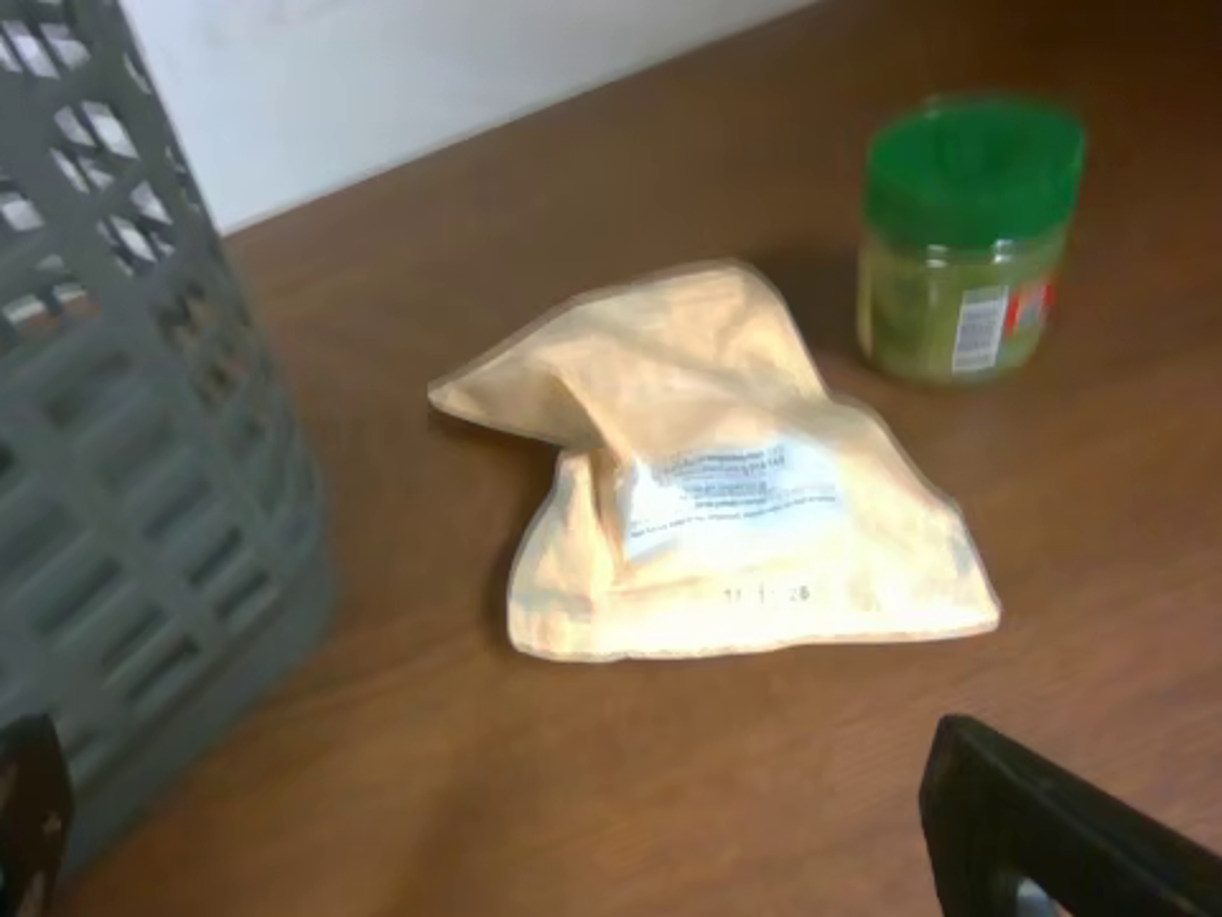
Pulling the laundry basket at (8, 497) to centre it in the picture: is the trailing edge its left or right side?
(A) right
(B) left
B
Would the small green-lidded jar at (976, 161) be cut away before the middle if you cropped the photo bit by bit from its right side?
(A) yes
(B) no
A
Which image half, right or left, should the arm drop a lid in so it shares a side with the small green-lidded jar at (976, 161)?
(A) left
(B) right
B
